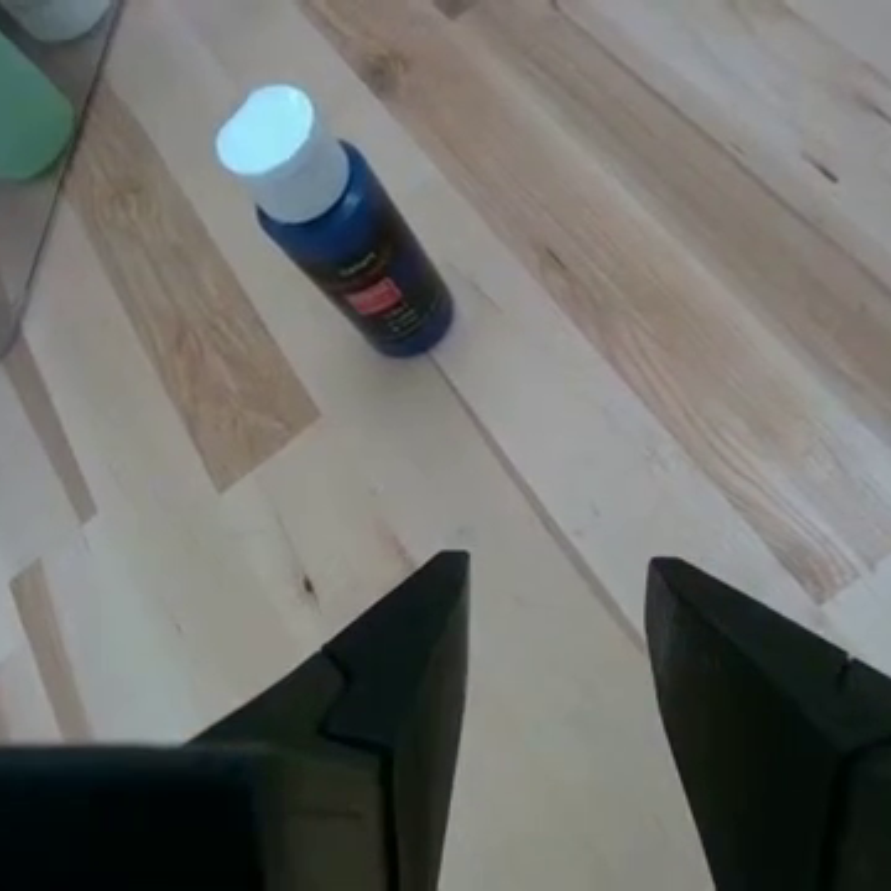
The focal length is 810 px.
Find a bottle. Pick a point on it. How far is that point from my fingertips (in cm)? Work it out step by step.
Where the fingertips would meet: pixel (569, 590), depth ≈ 10.9 cm
Bottle: pixel (332, 223), depth ≈ 21.2 cm
Forward = object depth - fingertip depth = 21.2 - 10.9 = 10.3 cm
Right of the fingertips ≈ -5.2 cm
Down from the fingertips ≈ -7.8 cm
Total distance = sqrt(forward^2 + right^2 + down^2) = sqrt(10.3^2 + (-5.2)^2 + (-7.8)^2) = 13.9 cm
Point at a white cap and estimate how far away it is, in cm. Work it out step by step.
Location: (278, 149)
Opposite edges: (244, 107), (332, 207)
Size in pixels = sqrt((332 - 244)^2 + (207 - 107)^2) = 133 px
Physical size ≈ 3.1 cm
Distance = focal length * physical size / size in pixels = 810 * 3.1 / 133 = 18.9 cm
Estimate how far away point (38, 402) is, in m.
0.323
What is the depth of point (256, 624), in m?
0.263
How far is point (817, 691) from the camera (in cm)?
6.7
